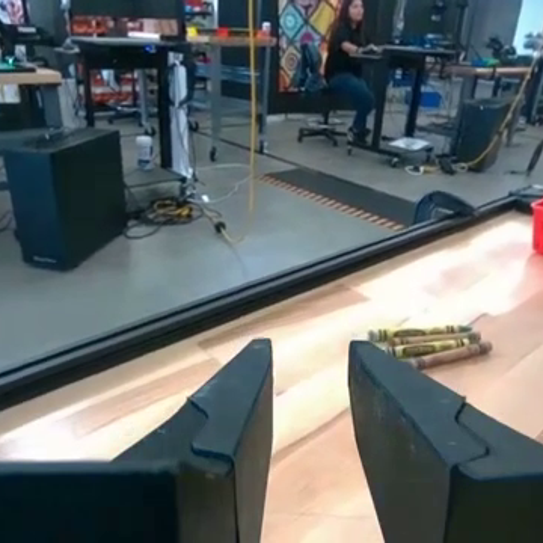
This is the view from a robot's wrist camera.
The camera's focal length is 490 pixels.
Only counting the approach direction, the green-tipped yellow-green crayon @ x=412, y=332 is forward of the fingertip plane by 0.264 m.
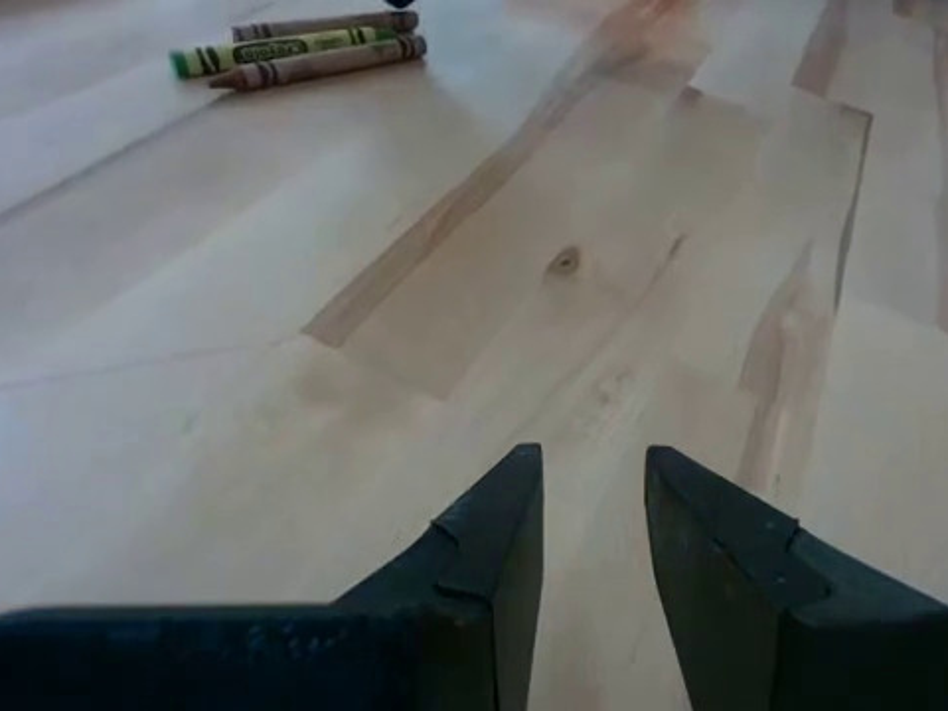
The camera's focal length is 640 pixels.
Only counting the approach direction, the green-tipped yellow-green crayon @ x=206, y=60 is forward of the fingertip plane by 0.161 m.
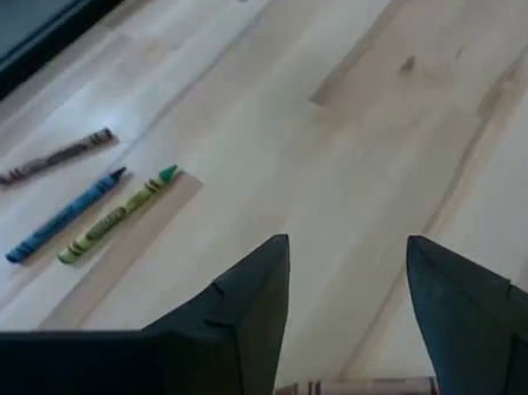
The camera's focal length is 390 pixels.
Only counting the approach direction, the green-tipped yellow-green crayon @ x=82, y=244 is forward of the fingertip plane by 0.120 m.
